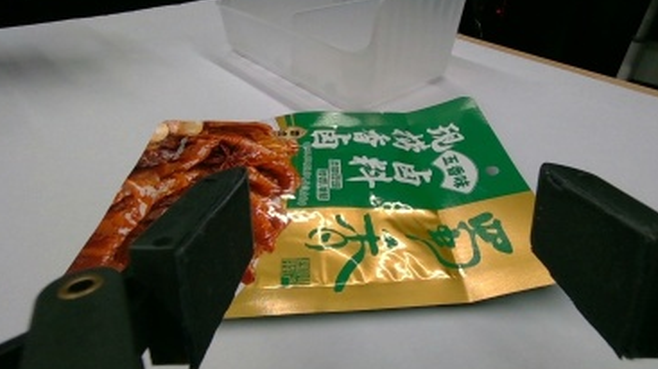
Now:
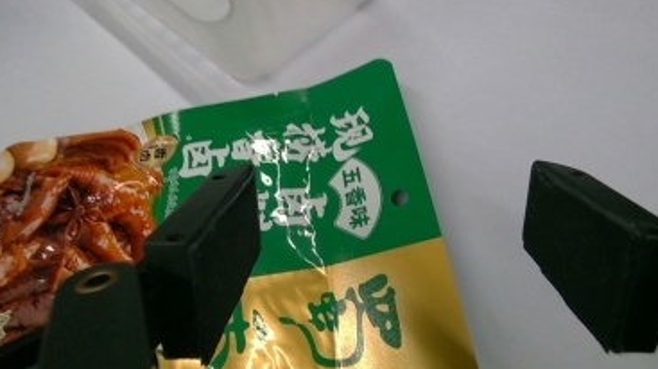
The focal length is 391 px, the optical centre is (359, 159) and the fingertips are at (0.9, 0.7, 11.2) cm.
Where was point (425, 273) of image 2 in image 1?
[524, 210]
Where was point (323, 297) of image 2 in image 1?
[439, 227]
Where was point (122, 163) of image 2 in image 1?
[263, 136]
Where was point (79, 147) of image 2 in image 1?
[221, 129]
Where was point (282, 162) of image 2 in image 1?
[393, 148]
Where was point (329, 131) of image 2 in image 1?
[426, 136]
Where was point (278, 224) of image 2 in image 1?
[397, 180]
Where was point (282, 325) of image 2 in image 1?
[409, 239]
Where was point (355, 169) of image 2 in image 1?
[453, 155]
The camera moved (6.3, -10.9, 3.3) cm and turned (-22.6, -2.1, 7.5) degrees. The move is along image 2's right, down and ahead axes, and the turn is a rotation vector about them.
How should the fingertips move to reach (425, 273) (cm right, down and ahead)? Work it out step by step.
Same point in image 1: (524, 210)
Lens distortion: small
With the camera's turn undone = (524, 210) rotated by (22.6, 2.1, -7.5) degrees = (543, 28)
Disparity in y = 28 - 273 = -245 px
Pixels from centre = 28 - 159 = -131 px
Depth = (focal length × move down - pixels from centre × move ahead) / disparity = (391 × (-10.9) - (-131) × 3.3) / (-245) = (-4261.9 - (-432.3)) / (-245) = -3829.6 / (-245) = 15.6 cm
Right of the camera = (x - centre x) × depth / focal length = (425 - 359) × 15.6 / 391 = 2.6 cm
Down from the camera = (y - centre y) × depth / focal length = (273 - 159) × 15.6 / 391 = 4.5 cm
From the fingertips = (right, down, depth) - fingertips = (2.6, 4.5, 15.6) - (0.9, 0.7, 11.2) = (1.7, 3.8, 4.4) cm
Would closing now pinch that exact spot? no
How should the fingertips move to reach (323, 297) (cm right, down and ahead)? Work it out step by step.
Same point in image 1: (439, 227)
Lens distortion: small
With the camera's turn undone = (439, 227) rotated by (22.6, 2.1, -7.5) degrees = (454, 59)
Disparity in y = 59 - 297 = -238 px
Pixels from centre = 59 - 159 = -100 px
Depth = (focal length × move down - pixels from centre × move ahead) / disparity = (391 × (-10.9) - (-100) × 3.3) / (-238) = (-4261.9 - (-330)) / (-238) = -3931.9 / (-238) = 16.5 cm
Right of the camera = (x - centre x) × depth / focal length = (323 - 359) × 16.5 / 391 = -1.5 cm
Down from the camera = (y - centre y) × depth / focal length = (297 - 159) × 16.5 / 391 = 5.8 cm
From the fingertips = (right, down, depth) - fingertips = (-1.5, 5.8, 16.5) - (0.9, 0.7, 11.2) = (-2.4, 5.1, 5.3) cm
Would closing now pinch that exact spot? no
